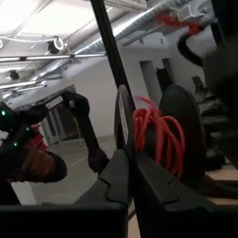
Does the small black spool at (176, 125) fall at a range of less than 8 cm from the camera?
No.
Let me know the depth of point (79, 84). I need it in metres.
The depth is 5.769 m.
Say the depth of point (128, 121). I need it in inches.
4.2 in from the camera.
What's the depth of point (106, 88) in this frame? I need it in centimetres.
That's 570.6 cm.
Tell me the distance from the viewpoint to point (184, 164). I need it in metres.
0.129 m.
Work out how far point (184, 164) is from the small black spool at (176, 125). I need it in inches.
Around 0.9 in.
